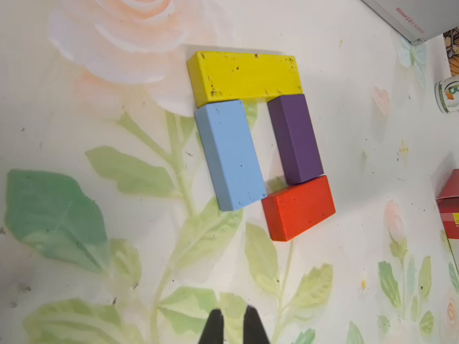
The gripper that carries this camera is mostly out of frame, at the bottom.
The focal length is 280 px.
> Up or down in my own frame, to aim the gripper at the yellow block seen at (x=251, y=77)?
up
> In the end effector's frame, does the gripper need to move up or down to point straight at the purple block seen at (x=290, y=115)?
up
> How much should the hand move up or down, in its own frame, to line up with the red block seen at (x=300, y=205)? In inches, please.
0.8 down
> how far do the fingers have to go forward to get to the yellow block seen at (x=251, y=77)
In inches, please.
5.1
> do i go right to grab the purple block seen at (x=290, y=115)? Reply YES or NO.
YES
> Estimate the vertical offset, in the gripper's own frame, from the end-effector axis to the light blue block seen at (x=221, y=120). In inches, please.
1.5 up
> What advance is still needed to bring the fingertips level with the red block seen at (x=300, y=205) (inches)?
4.0
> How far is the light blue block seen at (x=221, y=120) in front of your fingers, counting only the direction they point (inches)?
3.9
